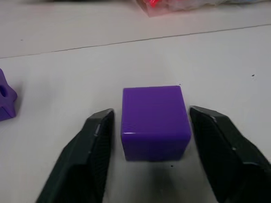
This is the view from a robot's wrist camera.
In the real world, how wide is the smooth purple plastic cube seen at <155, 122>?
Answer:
About 0.031 meters.
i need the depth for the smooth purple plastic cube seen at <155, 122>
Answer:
About 0.077 meters.
